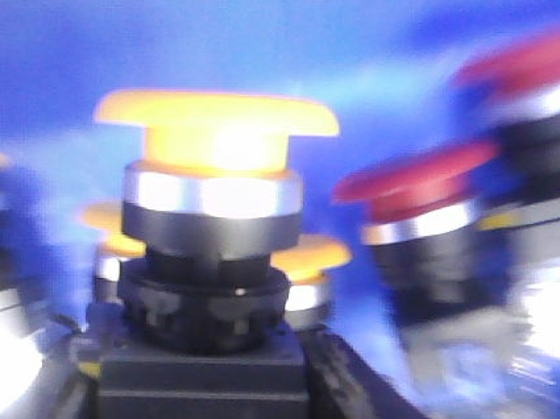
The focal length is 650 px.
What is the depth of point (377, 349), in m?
0.212
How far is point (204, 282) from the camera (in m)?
0.105
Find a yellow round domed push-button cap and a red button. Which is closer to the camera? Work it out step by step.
Yellow round domed push-button cap: pixel (200, 131), depth ≈ 10.3 cm
Red button: pixel (411, 186), depth ≈ 17.7 cm
Depths: 10.3 < 17.7
Closer: yellow round domed push-button cap
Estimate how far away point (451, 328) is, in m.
0.182
